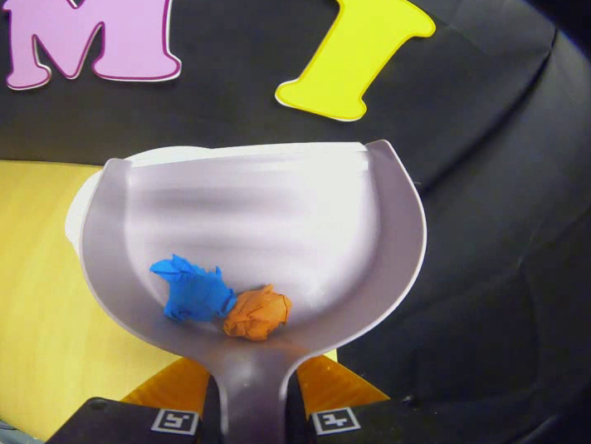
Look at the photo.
1. In this image, is the point at <204, 302> over 0.23m away from the camera? (yes/no)
no
2. Distance of the point at <427, 71> relative to the point at <405, 362>?
Looks like 0.803m.
3. Determine whether the point at <427, 71> is positioned at a distance of less than 0.2m from the camera. (yes/no)
no
